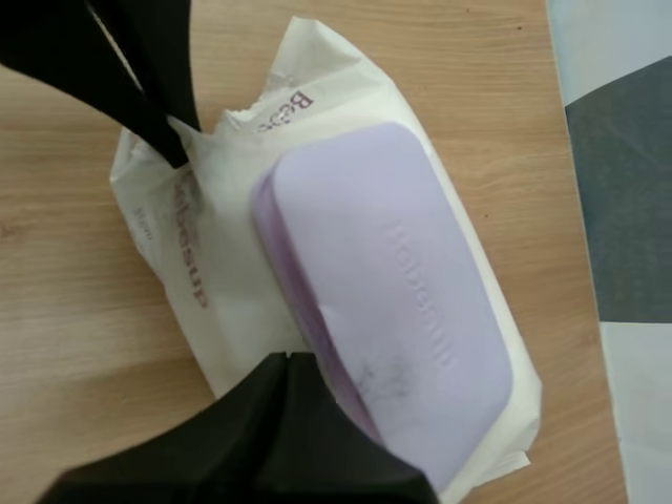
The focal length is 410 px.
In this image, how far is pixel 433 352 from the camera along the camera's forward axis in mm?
129

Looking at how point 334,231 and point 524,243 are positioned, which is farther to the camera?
point 524,243

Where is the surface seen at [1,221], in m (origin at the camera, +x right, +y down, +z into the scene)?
(-0.137, -0.014, 0.164)

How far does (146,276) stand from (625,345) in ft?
0.96

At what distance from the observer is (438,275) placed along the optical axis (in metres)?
0.13

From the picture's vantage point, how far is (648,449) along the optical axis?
25.7 centimetres

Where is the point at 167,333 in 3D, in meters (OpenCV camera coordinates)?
(-0.076, 0.035, 0.181)

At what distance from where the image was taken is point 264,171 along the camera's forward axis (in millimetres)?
119

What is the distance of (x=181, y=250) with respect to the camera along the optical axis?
13.6cm

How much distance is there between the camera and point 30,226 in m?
0.17

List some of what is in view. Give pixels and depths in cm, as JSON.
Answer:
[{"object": "pack", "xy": [214, 273], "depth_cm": 12.4}]

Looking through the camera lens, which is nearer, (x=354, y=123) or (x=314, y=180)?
(x=314, y=180)

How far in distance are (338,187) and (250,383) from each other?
57 mm

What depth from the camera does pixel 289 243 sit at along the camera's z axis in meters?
0.11

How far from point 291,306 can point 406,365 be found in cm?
4.1

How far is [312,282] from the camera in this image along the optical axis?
0.11 meters

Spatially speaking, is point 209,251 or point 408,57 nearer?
point 209,251

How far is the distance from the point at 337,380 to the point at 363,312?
0.071 ft
